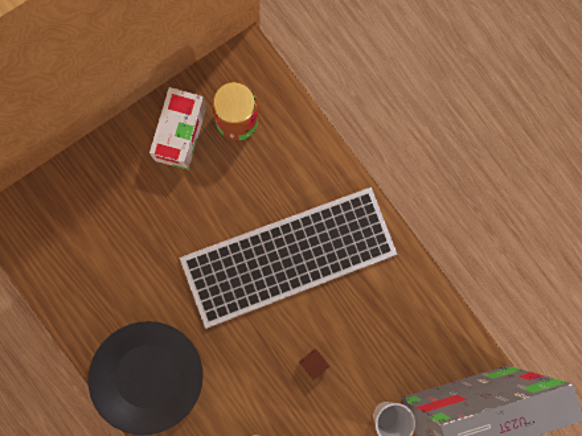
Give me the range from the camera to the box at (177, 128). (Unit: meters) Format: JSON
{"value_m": 1.25}
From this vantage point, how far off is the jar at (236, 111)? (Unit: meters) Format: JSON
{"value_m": 1.20}
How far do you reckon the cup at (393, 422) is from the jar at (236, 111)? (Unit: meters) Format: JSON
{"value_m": 0.60}
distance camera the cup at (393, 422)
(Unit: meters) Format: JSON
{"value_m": 1.28}
